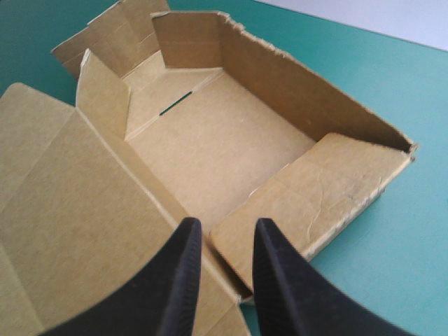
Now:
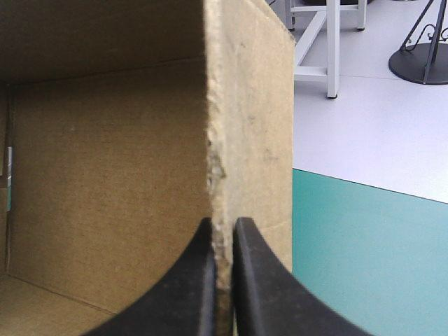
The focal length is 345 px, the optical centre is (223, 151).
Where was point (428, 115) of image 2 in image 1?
out of view
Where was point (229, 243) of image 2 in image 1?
moved
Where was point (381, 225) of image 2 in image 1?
[392, 82]
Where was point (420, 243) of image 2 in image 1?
[433, 103]
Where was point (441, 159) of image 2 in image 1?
out of view
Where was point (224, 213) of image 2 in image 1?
moved
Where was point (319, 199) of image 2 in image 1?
[326, 52]
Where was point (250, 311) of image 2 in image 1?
on the gripper
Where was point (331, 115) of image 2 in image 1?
out of view
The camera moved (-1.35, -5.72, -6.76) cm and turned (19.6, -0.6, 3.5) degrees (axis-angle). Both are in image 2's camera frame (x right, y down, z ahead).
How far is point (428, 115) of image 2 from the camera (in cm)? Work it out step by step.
In image 1: out of view, so can't triangulate
Depth by eye ~ 215.9 cm
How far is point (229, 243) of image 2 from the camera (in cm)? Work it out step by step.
In image 1: it moved, so can't triangulate
Depth by eye ~ 9.9 cm
